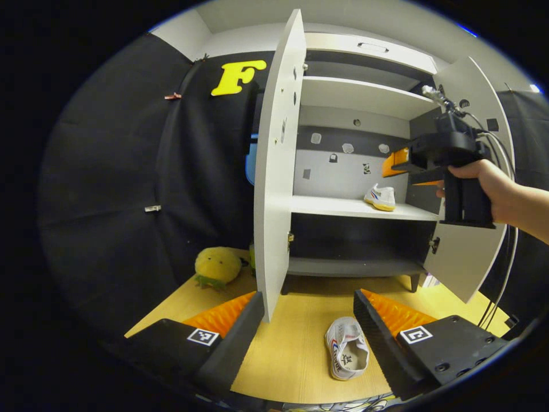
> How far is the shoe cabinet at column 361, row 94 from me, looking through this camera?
46.3 centimetres
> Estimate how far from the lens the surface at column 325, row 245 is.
64.4 centimetres
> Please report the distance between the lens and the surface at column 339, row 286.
55.7 centimetres
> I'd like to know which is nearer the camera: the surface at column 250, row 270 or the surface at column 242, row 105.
the surface at column 250, row 270
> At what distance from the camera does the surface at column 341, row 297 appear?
49.2 centimetres
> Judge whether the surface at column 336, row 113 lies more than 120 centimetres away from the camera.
no
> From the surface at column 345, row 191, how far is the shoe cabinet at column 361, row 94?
44.3 centimetres
